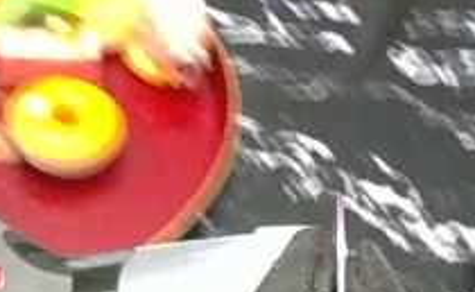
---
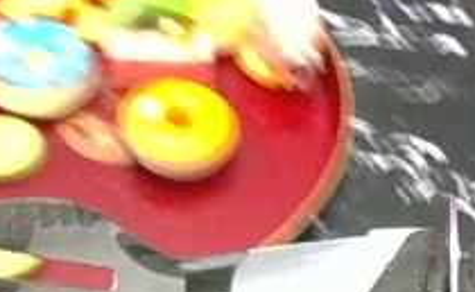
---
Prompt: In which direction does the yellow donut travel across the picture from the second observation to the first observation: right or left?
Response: left

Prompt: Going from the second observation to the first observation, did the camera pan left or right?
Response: right

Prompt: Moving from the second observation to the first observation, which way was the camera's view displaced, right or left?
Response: right

